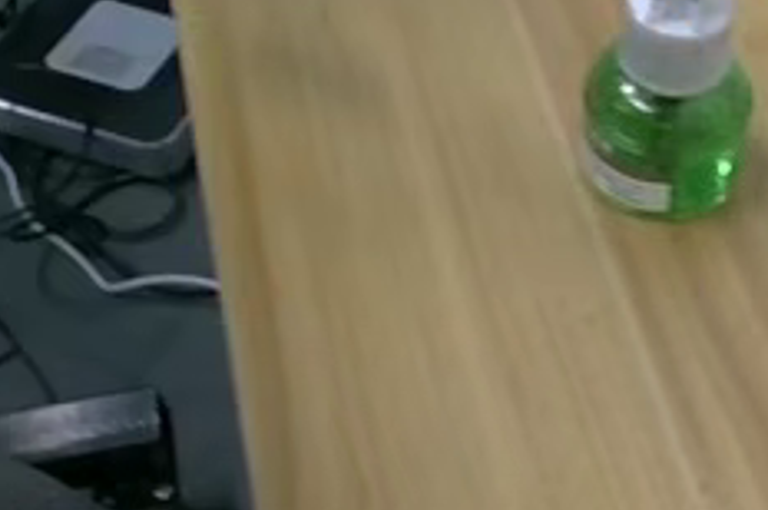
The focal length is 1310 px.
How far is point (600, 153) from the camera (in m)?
0.333
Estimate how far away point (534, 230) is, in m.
0.330
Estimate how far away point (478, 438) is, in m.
0.296
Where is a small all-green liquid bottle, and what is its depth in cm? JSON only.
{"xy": [667, 94], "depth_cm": 31.7}
